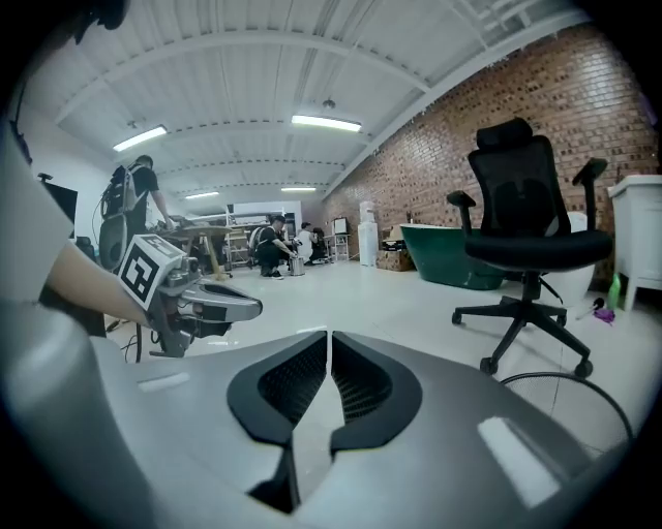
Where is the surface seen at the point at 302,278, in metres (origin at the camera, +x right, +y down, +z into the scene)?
(-0.419, 0.288, 2.386)

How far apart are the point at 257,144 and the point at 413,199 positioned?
3.480 m

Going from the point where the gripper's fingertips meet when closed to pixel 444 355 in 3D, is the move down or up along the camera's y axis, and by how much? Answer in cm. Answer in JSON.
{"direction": "down", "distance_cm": 32.6}

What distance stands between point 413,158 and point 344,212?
2.657m

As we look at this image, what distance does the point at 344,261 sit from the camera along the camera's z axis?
4.047 metres

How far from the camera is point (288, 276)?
2.654 meters

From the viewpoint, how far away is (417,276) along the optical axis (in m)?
1.785

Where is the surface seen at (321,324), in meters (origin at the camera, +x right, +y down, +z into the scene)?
(-0.050, 0.388, 0.889)

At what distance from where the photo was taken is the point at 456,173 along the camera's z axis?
148.0cm

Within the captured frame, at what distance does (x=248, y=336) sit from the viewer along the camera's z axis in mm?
769

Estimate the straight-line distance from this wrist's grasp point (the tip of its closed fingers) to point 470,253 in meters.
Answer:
0.561

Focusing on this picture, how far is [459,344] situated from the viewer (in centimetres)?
50.9

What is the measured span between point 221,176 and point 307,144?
113.13 inches

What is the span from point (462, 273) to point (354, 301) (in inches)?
39.39

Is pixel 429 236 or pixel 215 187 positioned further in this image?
pixel 215 187

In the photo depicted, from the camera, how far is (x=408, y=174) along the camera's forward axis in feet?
7.311

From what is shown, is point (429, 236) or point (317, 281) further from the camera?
point (317, 281)

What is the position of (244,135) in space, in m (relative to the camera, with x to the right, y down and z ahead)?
(-1.773, -2.593, 2.519)

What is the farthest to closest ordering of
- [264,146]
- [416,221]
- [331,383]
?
[264,146]
[416,221]
[331,383]

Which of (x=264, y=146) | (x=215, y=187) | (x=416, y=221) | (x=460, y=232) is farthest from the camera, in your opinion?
(x=215, y=187)

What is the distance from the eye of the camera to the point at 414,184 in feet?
7.063

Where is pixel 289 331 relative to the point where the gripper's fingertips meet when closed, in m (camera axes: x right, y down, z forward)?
(-0.224, 0.355, 0.727)

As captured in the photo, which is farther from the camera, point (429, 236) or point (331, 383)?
point (429, 236)

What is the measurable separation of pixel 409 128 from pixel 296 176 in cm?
376.6

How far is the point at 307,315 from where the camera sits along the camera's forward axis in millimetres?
1031

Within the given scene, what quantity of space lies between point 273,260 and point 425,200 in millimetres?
2595

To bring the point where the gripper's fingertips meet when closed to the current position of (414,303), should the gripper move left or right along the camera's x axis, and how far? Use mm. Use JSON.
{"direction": "right", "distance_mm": 621}
